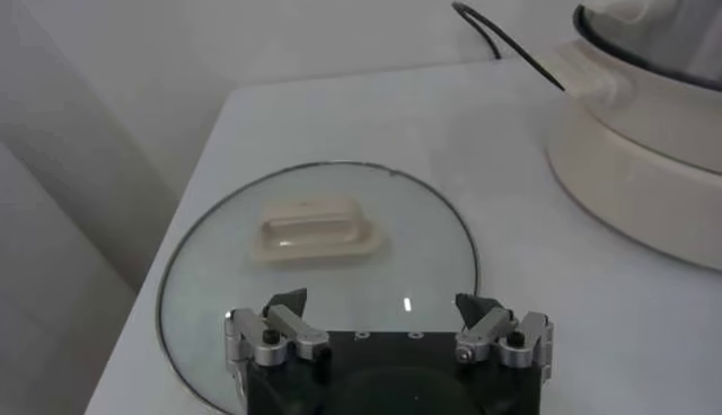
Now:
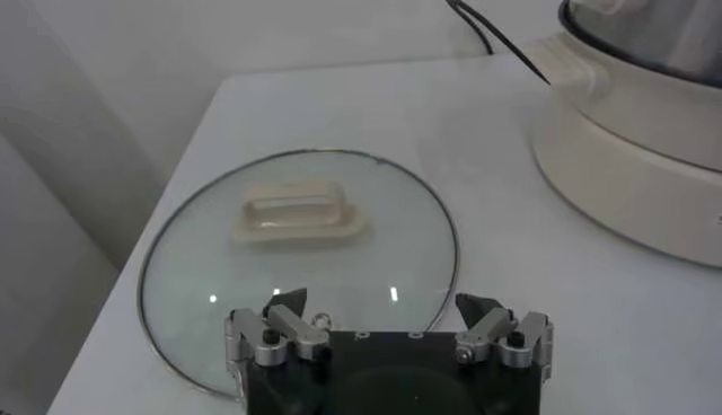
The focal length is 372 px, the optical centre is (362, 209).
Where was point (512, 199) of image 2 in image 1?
[529, 208]
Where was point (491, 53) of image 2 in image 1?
[499, 58]
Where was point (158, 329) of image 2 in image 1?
[179, 351]
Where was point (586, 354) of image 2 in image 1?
[613, 369]
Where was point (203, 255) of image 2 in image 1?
[220, 273]
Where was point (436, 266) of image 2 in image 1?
[455, 280]
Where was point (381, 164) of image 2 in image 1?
[395, 175]
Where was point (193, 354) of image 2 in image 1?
[215, 376]
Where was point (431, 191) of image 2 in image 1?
[446, 202]
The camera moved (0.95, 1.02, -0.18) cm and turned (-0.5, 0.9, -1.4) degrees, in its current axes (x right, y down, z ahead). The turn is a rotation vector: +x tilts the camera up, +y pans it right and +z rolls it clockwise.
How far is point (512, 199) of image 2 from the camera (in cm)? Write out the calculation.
Match in image 1: (529, 208)
Lens distortion: small
Corrected for the turn = (529, 208) rotated by (0.5, -0.9, 1.4) degrees = (522, 209)
Shift in x = 522 - 512 = 10 px
Pixels from centre = 522 - 362 = 160 px
Depth = (focal length * move right - pixels from centre * move ahead) / shift = (372 * 0.95 - 160 * (-0.18)) / 10 = (353.4 - (-28.8)) / 10 = 382.2 / 10 = 38.2 cm
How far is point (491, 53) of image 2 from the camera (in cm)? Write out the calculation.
Match in image 1: (499, 58)
Lens distortion: small
Corrected for the turn = (499, 58) rotated by (0.5, -0.9, 1.4) degrees = (497, 58)
Shift in x = 497 - 491 = 6 px, too small to triangulate
Estimated depth ~ 62.3 cm
